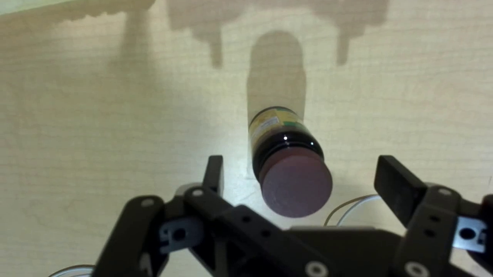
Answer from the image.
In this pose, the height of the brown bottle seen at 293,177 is 93 millimeters.
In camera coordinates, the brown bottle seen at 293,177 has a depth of 156 millimeters.
